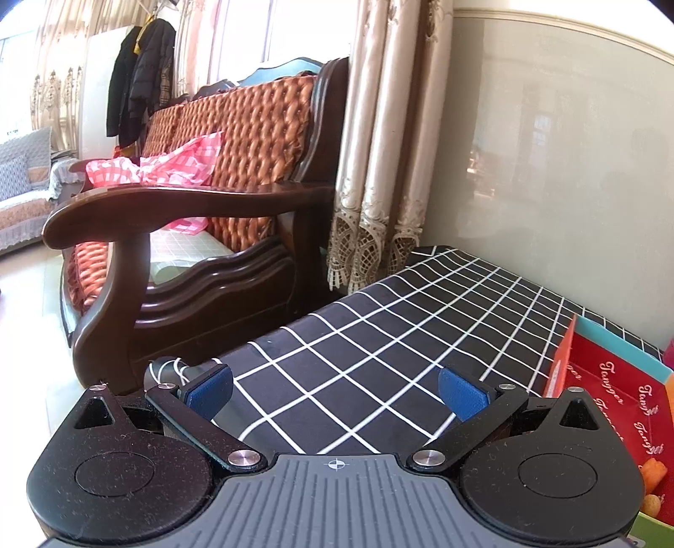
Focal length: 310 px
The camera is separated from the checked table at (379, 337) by 11.8 inches.
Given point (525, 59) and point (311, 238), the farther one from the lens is point (311, 238).
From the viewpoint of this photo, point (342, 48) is 29.4 inches away.
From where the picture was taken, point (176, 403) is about 3.1 inches away.
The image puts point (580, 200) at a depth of 16.2 inches.
